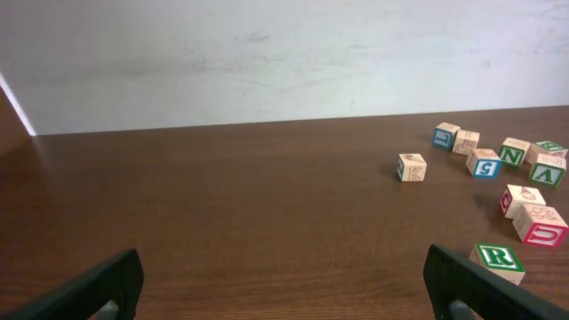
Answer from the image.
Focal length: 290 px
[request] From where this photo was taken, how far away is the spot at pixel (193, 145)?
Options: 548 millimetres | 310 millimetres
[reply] 548 millimetres
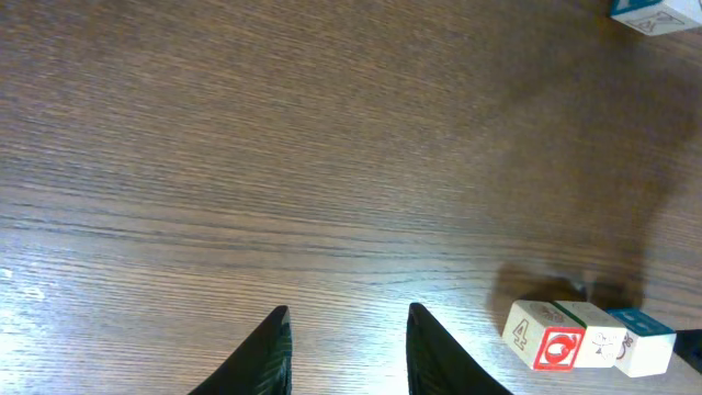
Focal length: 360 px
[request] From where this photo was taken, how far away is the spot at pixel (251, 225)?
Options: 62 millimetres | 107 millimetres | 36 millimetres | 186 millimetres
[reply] 186 millimetres
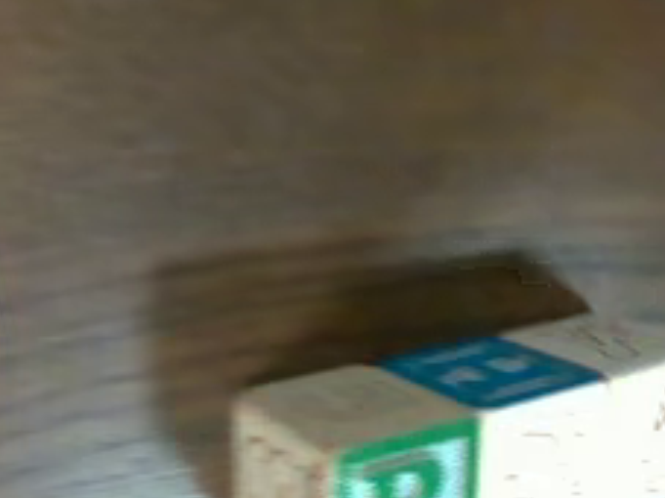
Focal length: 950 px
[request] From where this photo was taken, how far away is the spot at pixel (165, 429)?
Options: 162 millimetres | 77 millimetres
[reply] 162 millimetres
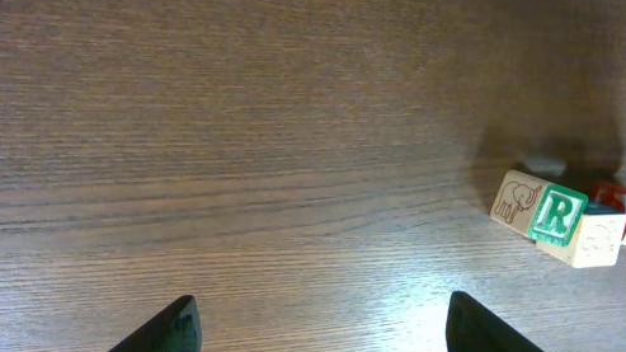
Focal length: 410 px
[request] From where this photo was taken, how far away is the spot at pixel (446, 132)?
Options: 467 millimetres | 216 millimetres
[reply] 216 millimetres
